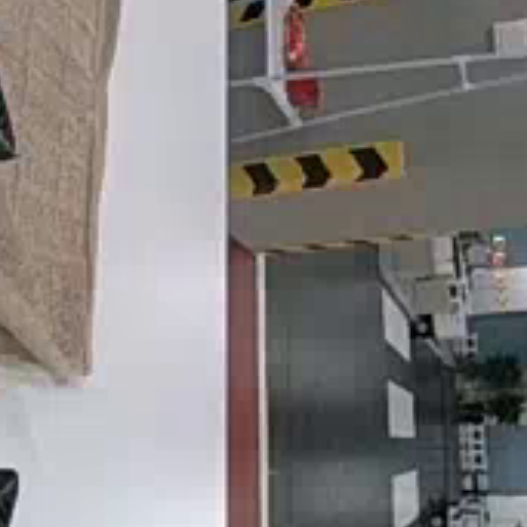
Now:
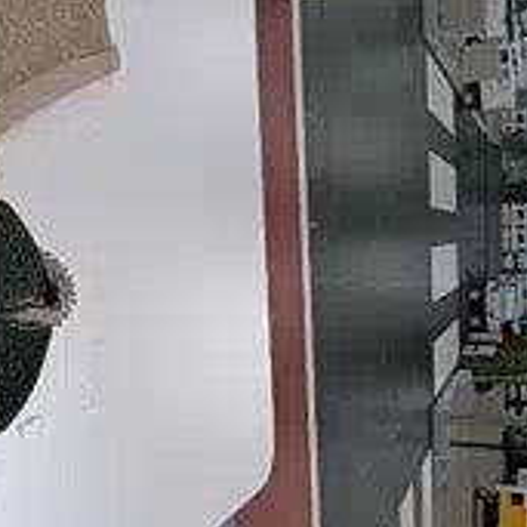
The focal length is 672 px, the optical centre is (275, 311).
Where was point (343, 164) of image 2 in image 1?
[304, 403]
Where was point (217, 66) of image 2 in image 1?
[179, 509]
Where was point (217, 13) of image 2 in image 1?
[183, 448]
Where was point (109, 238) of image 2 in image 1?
out of view
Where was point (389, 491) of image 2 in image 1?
out of view
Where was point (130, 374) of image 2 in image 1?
out of view
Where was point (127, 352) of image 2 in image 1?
out of view
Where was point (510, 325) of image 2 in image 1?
out of view
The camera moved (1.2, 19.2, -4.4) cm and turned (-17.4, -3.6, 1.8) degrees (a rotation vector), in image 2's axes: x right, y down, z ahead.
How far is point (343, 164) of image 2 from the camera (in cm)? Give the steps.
Same point in image 1: (304, 403)
Lens distortion: small
With the camera's turn undone = (304, 403) rotated by (17.4, 3.6, -1.8) degrees = (347, 196)
Shift in y = 196 − 164 = 32 px
Pixels from centre = 196 − 311 = -115 px
Depth = (focal length × move down − pixels from centre × move ahead) ÷ shift = (672 × 19.2 − (-115) × (-4.4)) ÷ 32 = (12902.4 − 506) ÷ 32 = 12396.4 ÷ 32 = 387.4 cm
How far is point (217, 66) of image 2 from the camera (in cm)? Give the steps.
Same point in image 1: (179, 509)
Lens distortion: small
With the camera's turn undone = (179, 509) rotated by (17.4, 3.6, -1.8) degrees = (228, 301)
Shift in y = 301 − 66 = 235 px
Pixels from centre = 301 − 311 = -10 px
Depth = (focal length × move down − pixels from centre × move ahead) ÷ shift = (672 × 19.2 − (-10) × (-4.4)) ÷ 235 = (12902.4 − 44) ÷ 235 = 12858.4 ÷ 235 = 54.7 cm
